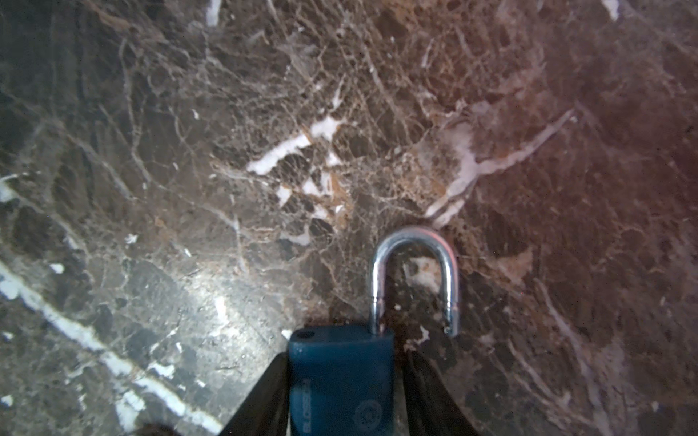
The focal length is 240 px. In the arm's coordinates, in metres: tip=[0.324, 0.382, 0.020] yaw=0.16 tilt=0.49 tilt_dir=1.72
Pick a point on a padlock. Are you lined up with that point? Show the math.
Padlock: pixel (340, 358)
Spot straight below the gripper: (343, 365)
Error right in the image ≈ -0.001 m
Error up in the image ≈ 0.008 m
Image right, in the arm's axes = (cos(yaw), sin(yaw)) = (cos(0.16), sin(0.16)) = (0.987, 0.159)
Image up, in the arm's axes = (-sin(yaw), cos(yaw)) = (-0.159, 0.987)
Move = error right × image right + error up × image up = -0.001 × (0.987, 0.159) + 0.008 × (-0.159, 0.987) = (-0.002, 0.008) m
Goal = tip + move = (0.324, 0.382) + (-0.002, 0.008) = (0.322, 0.390) m
Distance to move = √((-0.002)² + 0.008²) = 0.008 m
Lined up (within 0.02 m)? 0.008 < 0.02, so yes
